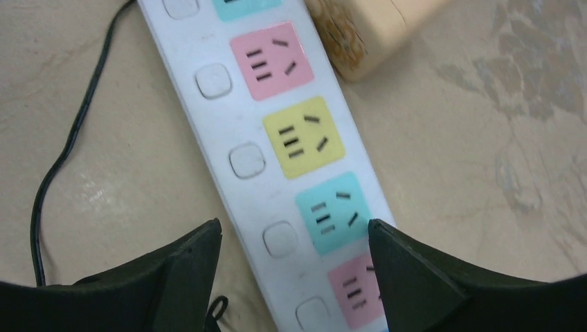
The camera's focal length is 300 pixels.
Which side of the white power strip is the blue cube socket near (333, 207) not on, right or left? Left.
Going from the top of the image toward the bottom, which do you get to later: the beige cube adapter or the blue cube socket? The blue cube socket.
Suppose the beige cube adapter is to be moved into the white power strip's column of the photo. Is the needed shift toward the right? No.
